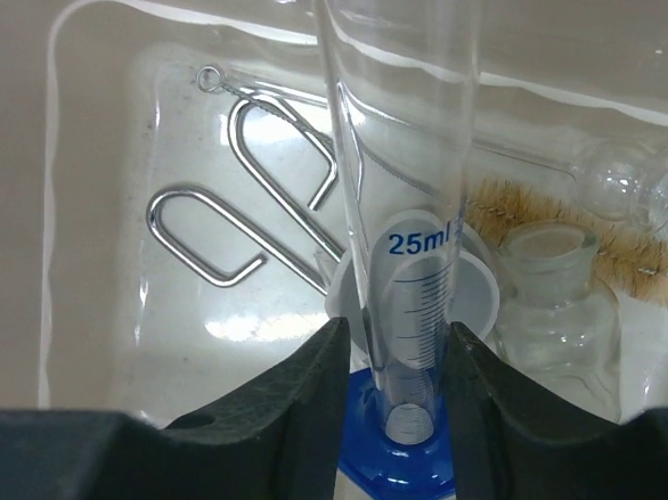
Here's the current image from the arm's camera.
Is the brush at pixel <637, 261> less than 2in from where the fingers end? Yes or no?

No.

